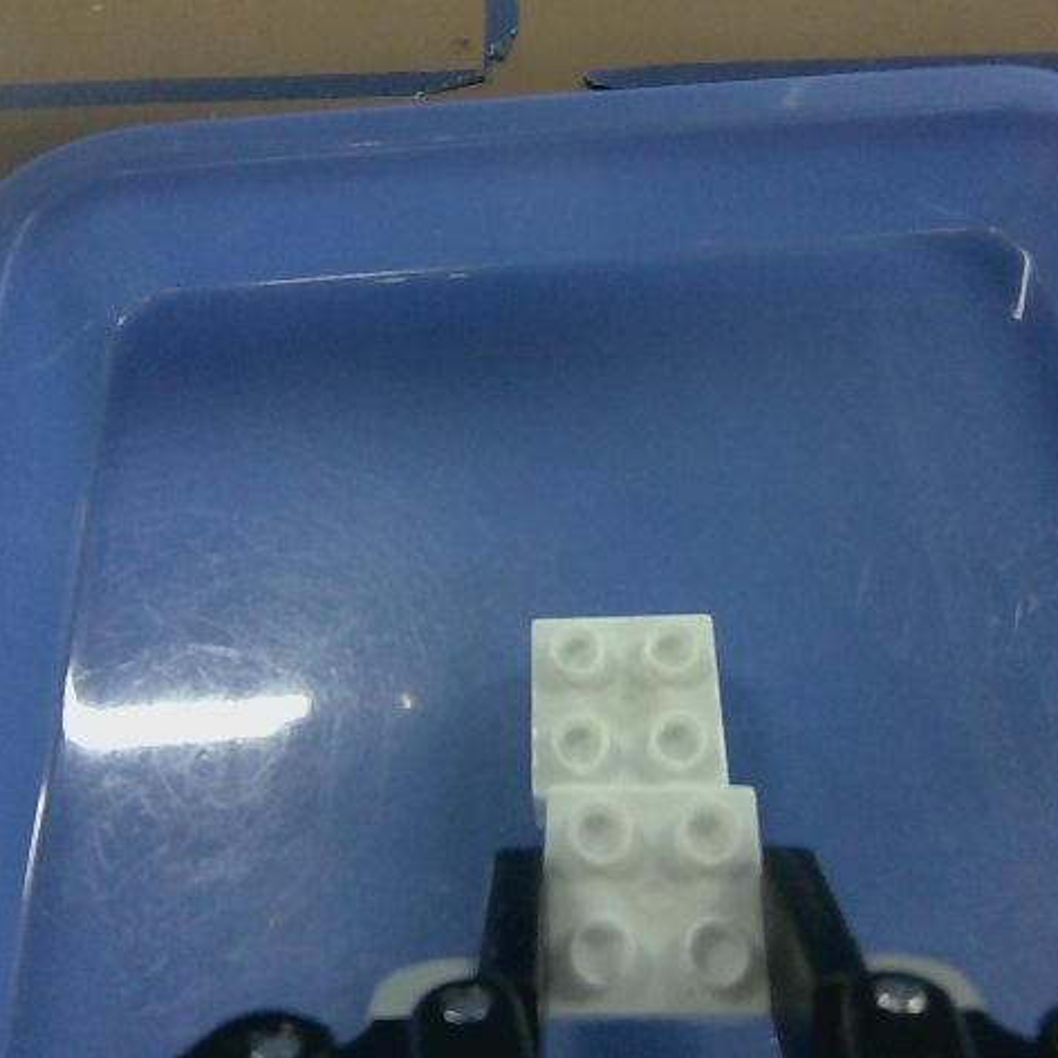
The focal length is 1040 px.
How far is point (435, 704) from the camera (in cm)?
19.8
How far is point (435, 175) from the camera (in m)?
0.236
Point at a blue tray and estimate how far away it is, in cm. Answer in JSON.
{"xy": [888, 370], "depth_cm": 23.6}
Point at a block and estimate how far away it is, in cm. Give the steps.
Pixel: (653, 931)
Endpoints: (655, 787), (655, 1014)
Size in the image = 1014 - 787 = 227 px
Actual size ≈ 3.1 cm
Depth = focal length · actual size / size in the image = 1040 · 3.1 / 227 = 14.2 cm
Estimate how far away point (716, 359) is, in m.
0.238
